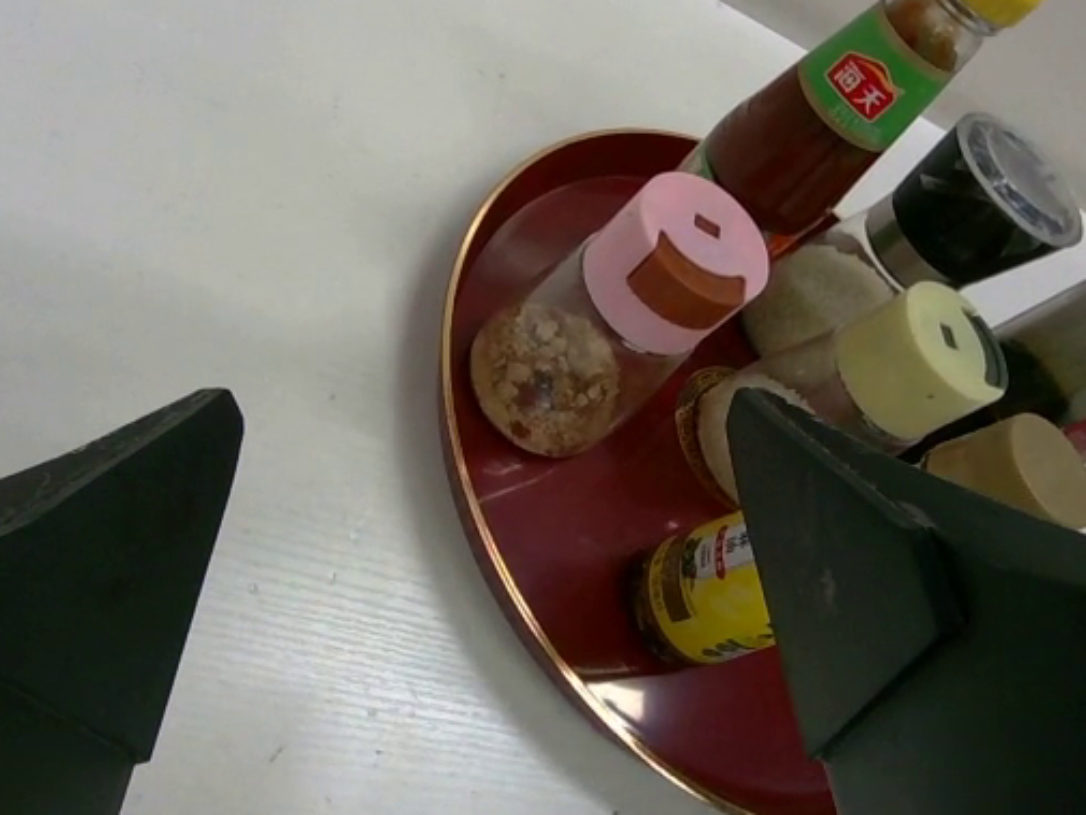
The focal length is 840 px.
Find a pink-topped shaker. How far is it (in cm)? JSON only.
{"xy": [577, 355], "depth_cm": 27.1}
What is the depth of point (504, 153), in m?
0.390
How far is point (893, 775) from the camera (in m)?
0.087
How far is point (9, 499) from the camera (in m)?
0.093
